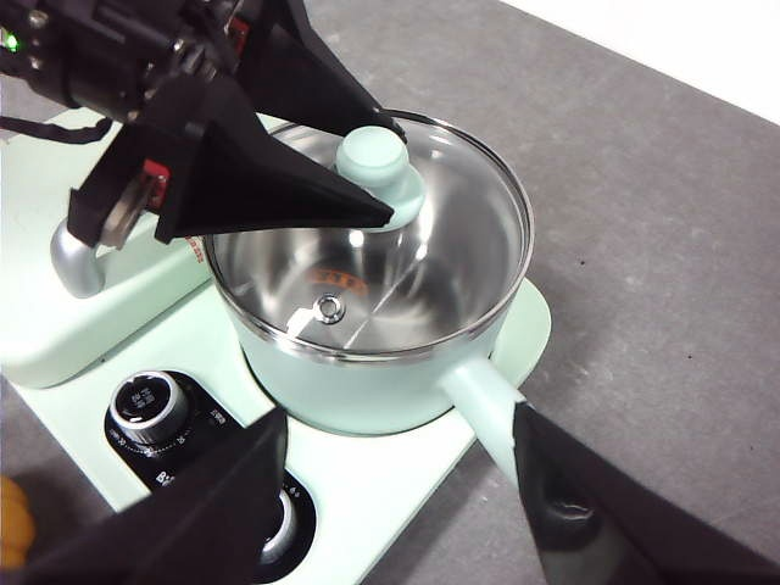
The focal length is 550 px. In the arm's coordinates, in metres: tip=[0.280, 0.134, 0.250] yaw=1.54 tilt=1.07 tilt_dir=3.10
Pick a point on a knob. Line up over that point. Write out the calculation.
Knob: pixel (372, 151)
Where the gripper would land: below the picture
Gap right in the picture ≈ -0.012 m
Gap up in the picture ≈ 0.136 m
Picture right, in the arm's axes = (cos(yaw), sin(yaw)) = (cos(1.54), sin(1.54)) = (0.031, 1.000)
Picture up, in the arm's axes = (-sin(yaw), cos(yaw)) = (-1.000, 0.031)
Move = gap right × picture right + gap up × picture up = -0.012 × (0.031, 1.000) + 0.136 × (-1.000, 0.031) = (-0.136, -0.008) m
New position = tip + move = (0.280, 0.134) + (-0.136, -0.008) = (0.144, 0.126) m
Length of the move = √((-0.136)² + (-0.008)²) = 0.136 m
Lined up before moving (within 0.02 m)? 0.136 ≥ 0.02, so no
